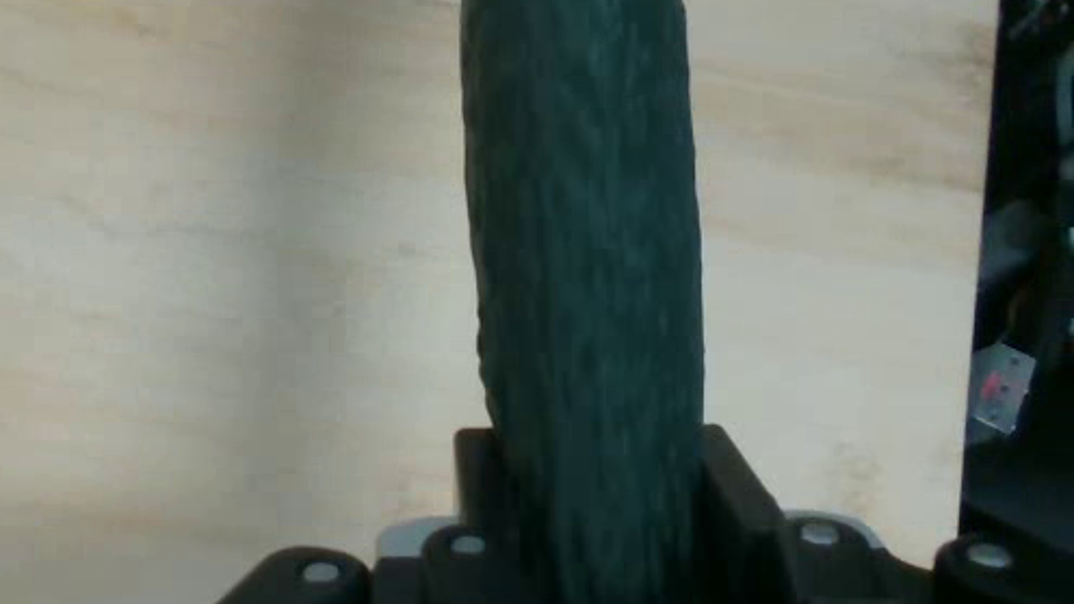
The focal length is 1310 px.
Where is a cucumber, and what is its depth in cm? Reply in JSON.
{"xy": [590, 312], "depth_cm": 16.6}
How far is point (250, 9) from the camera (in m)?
0.32
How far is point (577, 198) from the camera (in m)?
0.17
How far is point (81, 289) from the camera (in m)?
0.30
